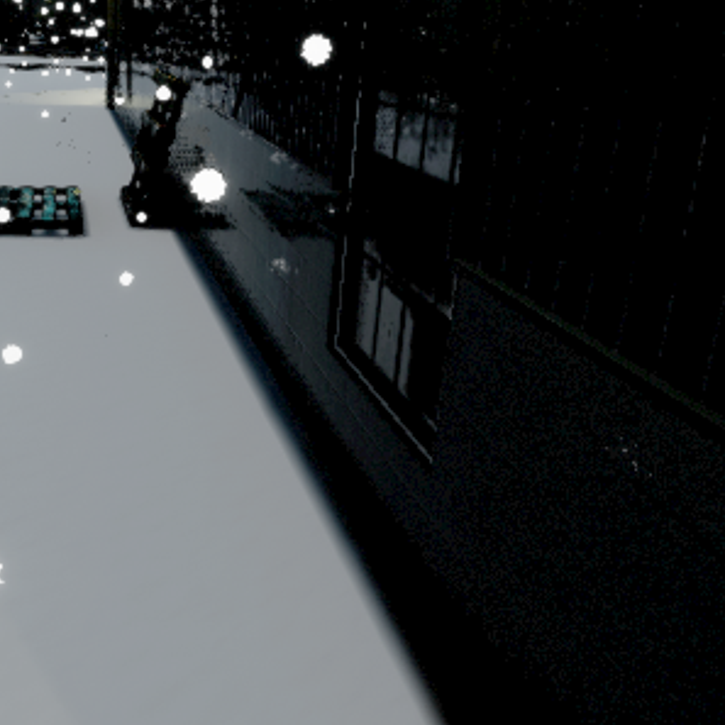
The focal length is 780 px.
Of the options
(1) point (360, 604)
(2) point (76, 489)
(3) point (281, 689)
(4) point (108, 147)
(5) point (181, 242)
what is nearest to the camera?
(3) point (281, 689)

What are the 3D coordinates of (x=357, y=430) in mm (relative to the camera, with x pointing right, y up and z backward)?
(-41, -352, -4514)

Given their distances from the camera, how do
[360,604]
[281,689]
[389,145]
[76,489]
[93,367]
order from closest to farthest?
1. [281,689]
2. [360,604]
3. [389,145]
4. [76,489]
5. [93,367]

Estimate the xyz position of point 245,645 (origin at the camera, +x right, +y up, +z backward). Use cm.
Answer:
(-52, -120, -362)

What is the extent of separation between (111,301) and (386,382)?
3835mm

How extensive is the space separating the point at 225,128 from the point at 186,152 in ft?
8.01

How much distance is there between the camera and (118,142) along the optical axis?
15.9 m

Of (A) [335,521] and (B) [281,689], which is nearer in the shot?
(B) [281,689]

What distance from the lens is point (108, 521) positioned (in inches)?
170

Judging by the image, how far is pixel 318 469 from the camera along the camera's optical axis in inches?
196

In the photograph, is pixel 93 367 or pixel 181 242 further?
pixel 181 242

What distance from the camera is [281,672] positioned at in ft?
11.5

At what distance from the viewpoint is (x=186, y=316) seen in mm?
7124

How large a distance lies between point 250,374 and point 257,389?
25 centimetres

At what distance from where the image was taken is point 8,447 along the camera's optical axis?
4821 millimetres

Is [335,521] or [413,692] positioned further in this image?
[335,521]

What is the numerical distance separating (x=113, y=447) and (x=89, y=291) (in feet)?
9.84

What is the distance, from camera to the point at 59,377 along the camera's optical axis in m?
5.75

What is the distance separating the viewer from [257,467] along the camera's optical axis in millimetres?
4932

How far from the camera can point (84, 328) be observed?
6.64 m

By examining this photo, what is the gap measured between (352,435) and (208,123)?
5002 millimetres

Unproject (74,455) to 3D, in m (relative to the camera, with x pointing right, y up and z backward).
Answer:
(-1.77, -0.53, -4.83)

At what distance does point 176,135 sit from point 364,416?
24.1ft
